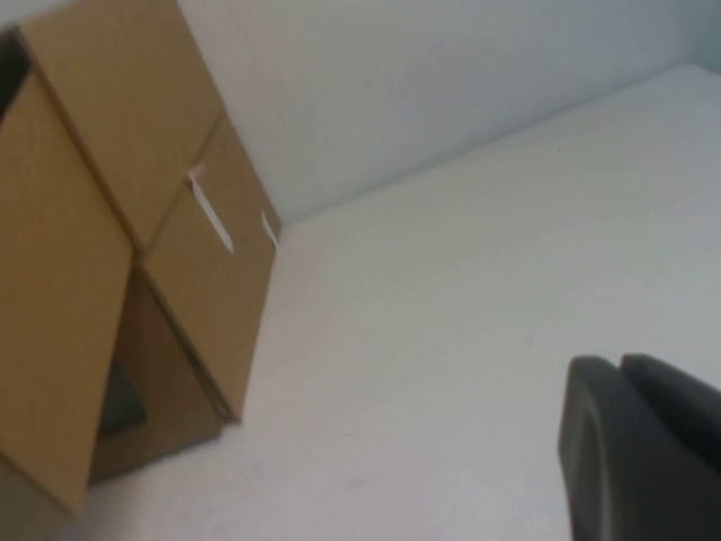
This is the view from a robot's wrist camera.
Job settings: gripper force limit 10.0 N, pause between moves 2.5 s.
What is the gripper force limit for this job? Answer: The gripper force limit is 10.0 N.
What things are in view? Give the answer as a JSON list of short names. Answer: ["brown cabinet-like panels", "pale flat surface", "pale wall", "dark gripper part"]
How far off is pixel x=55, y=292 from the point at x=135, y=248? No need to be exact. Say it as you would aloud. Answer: eleven centimetres
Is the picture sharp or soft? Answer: The picture is soft and slightly blurry, with little fine detail.
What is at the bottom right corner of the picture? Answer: It is a dark, rounded object that looks like part of the gripper.
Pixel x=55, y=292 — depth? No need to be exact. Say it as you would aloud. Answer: thirty-five centimetres
